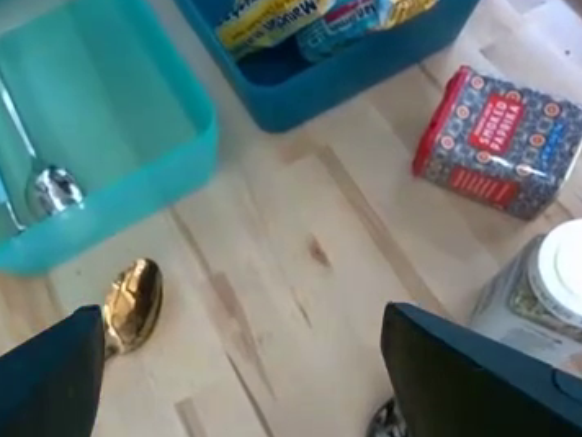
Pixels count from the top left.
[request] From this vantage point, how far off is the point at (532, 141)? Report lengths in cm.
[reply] Approximately 33.7 cm.
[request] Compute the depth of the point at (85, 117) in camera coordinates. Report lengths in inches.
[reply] The camera is 16.2 in from the point at (85, 117).
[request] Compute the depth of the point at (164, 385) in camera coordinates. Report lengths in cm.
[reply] That's 32.7 cm.
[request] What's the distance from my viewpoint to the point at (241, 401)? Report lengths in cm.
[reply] The camera is 32.3 cm from the point at (241, 401).
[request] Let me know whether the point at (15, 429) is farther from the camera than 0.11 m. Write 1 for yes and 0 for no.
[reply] 0
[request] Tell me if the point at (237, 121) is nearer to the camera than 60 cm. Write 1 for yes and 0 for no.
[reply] 1
